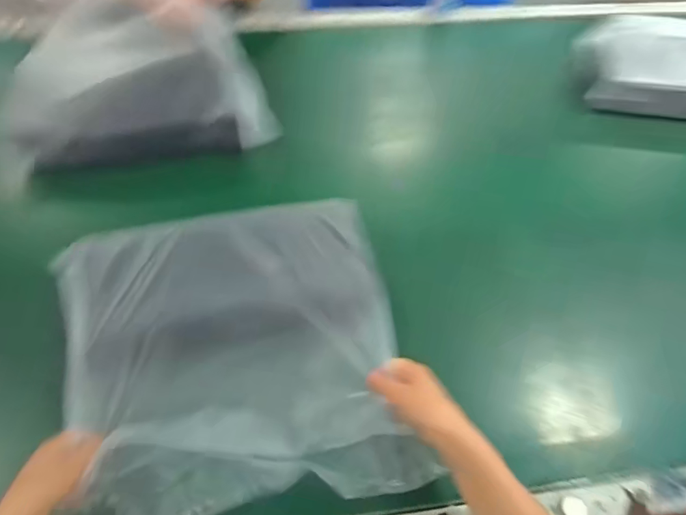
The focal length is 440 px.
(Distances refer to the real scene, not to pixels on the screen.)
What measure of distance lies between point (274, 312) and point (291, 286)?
0.041 m

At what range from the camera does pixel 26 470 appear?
41.3 cm

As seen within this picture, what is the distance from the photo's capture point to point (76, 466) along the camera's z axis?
0.443m

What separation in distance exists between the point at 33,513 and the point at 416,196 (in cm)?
82.6

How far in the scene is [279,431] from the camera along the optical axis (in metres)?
0.541

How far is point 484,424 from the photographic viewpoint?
0.865 metres

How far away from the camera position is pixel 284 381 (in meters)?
0.567

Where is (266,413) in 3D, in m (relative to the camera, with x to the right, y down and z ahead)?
(-0.098, 0.199, 0.549)

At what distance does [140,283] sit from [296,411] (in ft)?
0.850

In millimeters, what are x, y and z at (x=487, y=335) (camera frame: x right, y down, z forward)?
(289, 159, 900)

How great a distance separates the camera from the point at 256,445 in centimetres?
53.1

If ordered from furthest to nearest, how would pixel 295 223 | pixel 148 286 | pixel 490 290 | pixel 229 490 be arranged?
pixel 490 290 → pixel 295 223 → pixel 148 286 → pixel 229 490

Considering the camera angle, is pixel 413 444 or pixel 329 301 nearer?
pixel 413 444

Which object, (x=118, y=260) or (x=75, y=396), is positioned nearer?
(x=75, y=396)

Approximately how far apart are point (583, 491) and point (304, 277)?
0.441 metres

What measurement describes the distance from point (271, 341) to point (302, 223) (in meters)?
0.168

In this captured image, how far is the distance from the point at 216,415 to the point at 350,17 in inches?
39.54

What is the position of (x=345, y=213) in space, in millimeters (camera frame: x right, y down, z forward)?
(3, -60, 630)

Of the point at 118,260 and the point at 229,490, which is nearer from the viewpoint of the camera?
the point at 229,490

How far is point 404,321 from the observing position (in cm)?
95.7

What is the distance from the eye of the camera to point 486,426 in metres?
0.863

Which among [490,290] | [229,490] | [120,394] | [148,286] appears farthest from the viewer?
[490,290]

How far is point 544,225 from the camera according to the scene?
85.3 centimetres
